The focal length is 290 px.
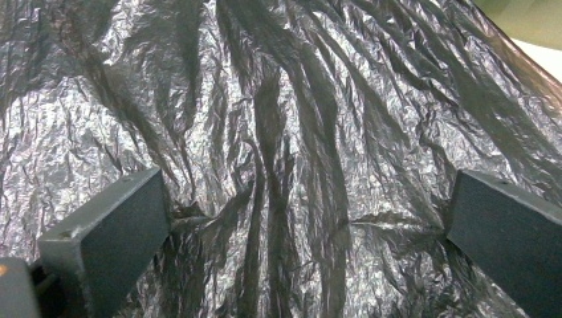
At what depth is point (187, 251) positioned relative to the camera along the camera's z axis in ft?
0.289

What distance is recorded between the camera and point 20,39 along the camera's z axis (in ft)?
0.423

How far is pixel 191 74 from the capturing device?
120mm

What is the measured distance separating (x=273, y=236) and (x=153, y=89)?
0.074 m

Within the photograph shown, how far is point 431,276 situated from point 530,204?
3.4 cm

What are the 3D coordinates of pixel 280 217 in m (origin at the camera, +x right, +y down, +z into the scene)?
(0.000, 0.019, 0.093)

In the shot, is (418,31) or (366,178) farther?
(418,31)

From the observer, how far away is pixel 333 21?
0.155 metres

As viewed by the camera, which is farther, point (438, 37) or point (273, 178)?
point (438, 37)

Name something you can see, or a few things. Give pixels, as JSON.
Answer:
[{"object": "wrinkled film", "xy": [277, 133]}]

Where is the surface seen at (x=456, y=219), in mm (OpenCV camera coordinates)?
(55, 19, 90)

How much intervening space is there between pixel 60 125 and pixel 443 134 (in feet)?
0.478

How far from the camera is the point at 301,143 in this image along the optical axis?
0.101 metres

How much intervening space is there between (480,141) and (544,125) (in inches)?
1.22

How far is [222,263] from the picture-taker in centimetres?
8.6

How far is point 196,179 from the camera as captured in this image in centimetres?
9.5

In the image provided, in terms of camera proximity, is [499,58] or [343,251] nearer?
[343,251]

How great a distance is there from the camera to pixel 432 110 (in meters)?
0.127
